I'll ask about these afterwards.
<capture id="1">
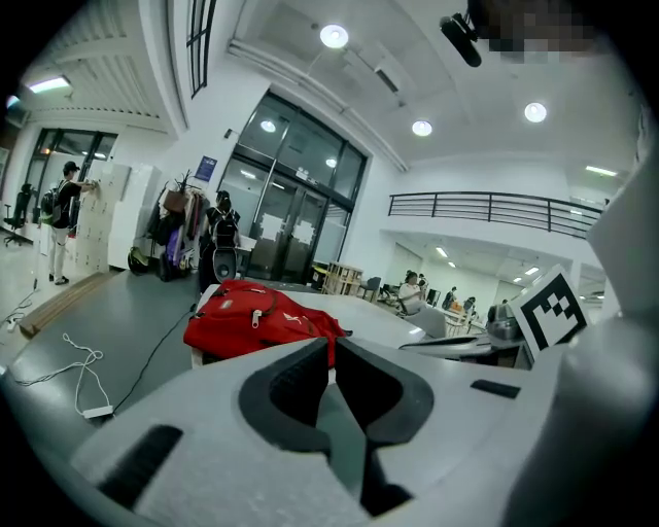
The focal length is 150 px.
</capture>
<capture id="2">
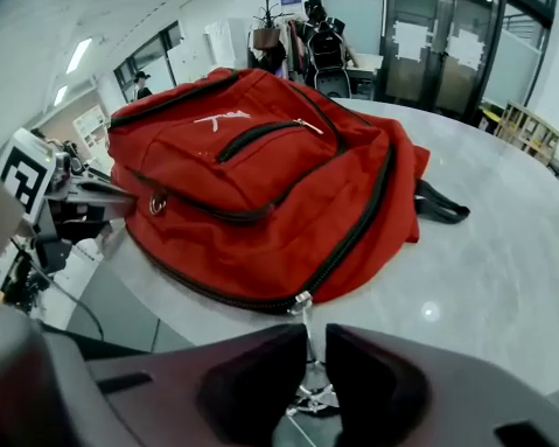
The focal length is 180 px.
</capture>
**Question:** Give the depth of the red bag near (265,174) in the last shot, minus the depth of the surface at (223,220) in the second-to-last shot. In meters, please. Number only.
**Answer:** -1.38

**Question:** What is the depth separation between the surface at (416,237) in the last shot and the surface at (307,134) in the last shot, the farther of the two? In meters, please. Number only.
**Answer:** 0.07

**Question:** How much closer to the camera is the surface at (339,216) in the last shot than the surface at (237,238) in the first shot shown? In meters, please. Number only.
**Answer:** 1.64

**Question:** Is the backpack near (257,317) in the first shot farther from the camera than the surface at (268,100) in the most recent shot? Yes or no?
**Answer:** Yes.

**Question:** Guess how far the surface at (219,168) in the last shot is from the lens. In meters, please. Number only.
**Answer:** 0.17

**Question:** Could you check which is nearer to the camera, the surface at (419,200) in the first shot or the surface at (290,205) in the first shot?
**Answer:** surface at (290,205) in the first shot

